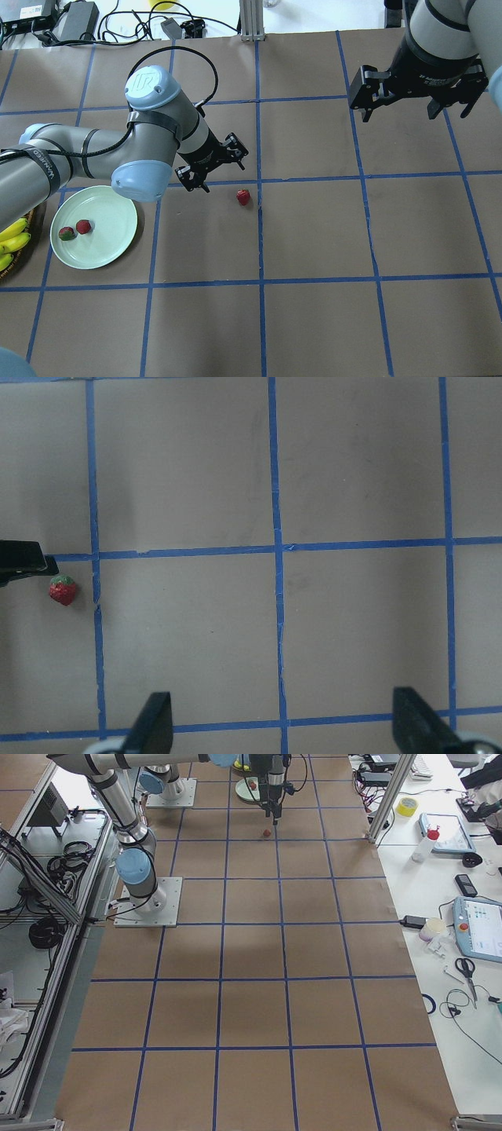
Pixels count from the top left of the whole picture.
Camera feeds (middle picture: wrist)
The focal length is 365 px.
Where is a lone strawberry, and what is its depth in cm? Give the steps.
Pixel: (63, 590)
Endpoints: (60, 602), (65, 574)
Span in pixels = sqrt((65 - 60)^2 + (602 - 574)^2) = 28 px
Real span: about 3.5 cm
Depth = focal length * real span / span in pixels = 365 * 3.5 / 28 = 45.6 cm
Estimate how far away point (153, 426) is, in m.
0.478
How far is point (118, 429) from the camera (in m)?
0.476
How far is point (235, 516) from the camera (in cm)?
48.6
